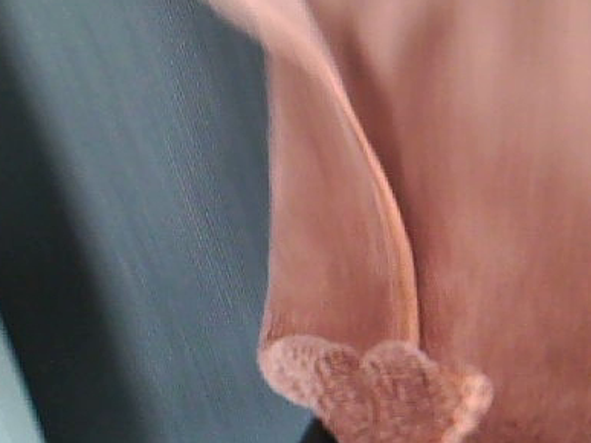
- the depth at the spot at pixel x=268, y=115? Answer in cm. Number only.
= 27.0
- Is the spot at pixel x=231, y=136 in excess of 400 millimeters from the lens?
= No.
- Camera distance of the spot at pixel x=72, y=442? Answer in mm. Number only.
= 292
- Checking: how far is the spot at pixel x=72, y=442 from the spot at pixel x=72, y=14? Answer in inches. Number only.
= 6.1
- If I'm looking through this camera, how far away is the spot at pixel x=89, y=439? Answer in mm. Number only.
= 292
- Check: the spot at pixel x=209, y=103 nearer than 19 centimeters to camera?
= No.
